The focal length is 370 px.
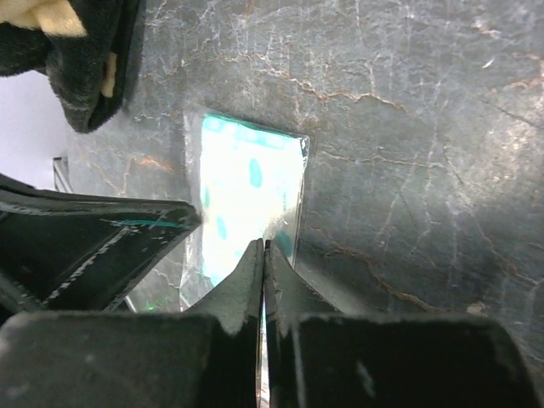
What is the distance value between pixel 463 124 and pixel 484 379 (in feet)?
0.250

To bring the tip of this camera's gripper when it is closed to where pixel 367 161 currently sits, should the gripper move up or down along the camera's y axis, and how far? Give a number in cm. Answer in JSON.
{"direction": "up", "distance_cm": 3.0}

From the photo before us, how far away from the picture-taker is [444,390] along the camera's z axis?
30 mm

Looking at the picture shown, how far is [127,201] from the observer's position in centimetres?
18.1

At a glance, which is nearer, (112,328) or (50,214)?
(112,328)

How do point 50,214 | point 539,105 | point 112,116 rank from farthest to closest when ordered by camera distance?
point 112,116, point 50,214, point 539,105

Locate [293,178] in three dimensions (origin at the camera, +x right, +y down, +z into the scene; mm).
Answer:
(8, -10, 142)

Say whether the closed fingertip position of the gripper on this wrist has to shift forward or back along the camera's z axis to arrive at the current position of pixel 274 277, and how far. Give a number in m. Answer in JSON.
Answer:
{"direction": "back", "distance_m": 0.048}

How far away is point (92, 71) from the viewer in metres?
0.231

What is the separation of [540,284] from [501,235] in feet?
0.044

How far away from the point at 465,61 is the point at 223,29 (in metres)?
0.109

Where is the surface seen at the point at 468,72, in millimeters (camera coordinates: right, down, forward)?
(47, -32, 89)

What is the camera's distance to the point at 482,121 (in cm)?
8.8

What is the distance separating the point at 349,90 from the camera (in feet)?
0.381

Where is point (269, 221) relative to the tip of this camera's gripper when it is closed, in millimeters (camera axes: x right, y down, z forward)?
(2, -10, 7)

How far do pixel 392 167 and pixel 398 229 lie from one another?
0.75 inches

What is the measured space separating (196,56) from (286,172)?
8.5cm

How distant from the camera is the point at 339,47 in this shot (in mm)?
117

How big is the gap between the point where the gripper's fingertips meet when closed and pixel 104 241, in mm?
78

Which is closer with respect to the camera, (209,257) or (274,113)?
(274,113)

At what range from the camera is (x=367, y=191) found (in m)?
0.117

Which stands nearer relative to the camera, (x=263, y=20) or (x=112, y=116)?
(x=263, y=20)

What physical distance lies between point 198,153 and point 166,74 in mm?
55

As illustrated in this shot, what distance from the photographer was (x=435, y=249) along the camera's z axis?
10.3 centimetres

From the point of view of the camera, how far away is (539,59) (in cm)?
7.8

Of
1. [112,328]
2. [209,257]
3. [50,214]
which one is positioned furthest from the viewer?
[209,257]

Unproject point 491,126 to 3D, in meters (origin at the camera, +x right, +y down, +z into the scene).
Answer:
(0.052, -0.018, 0.087)
